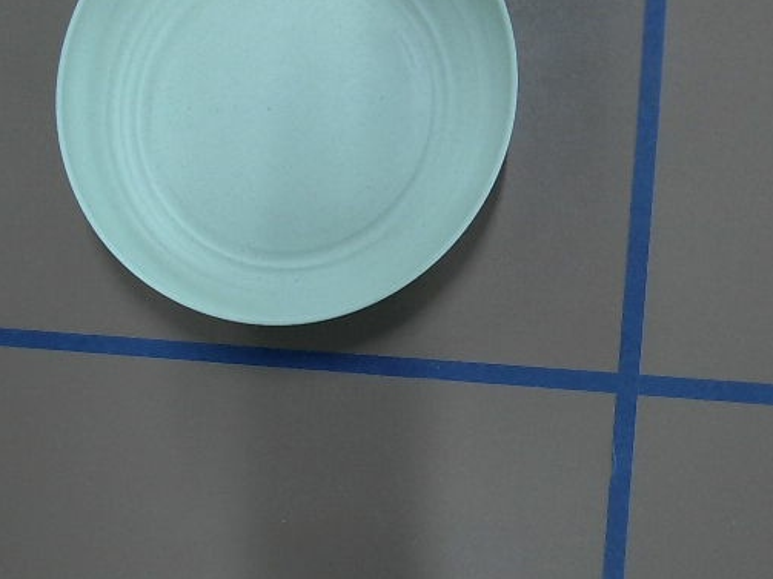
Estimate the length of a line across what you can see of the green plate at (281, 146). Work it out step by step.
True size ≈ 22.1 cm
Edge pixels: (62, 152), (504, 152)
Size in pixels = 504 − 62 = 442 px
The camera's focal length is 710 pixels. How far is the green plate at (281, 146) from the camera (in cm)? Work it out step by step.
Depth = focal length × true size / size in pixels = 710 × 22.1 / 442 = 35.5 cm
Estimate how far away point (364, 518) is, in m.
0.369
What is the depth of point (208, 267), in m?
0.367
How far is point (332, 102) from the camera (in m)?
0.368
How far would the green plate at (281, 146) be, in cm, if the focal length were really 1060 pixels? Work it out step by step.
Depth = focal length × true size / size in pixels = 1060 × 22.1 / 442 = 53.0 cm
